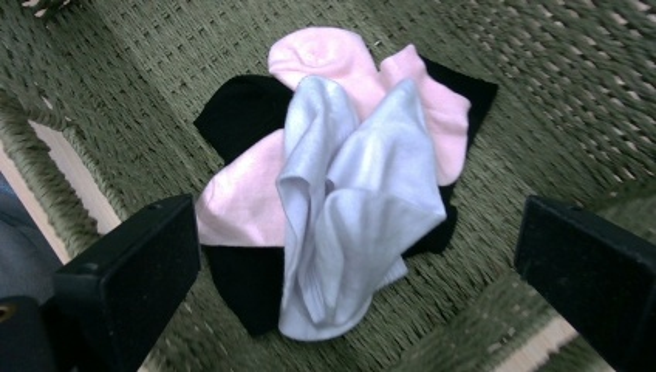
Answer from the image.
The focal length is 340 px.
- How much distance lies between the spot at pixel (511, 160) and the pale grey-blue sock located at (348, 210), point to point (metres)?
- 0.138 meters.
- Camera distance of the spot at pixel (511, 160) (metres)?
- 0.238 meters.
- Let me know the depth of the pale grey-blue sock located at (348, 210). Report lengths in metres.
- 0.176 meters.
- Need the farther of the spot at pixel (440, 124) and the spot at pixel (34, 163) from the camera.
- The spot at pixel (440, 124).
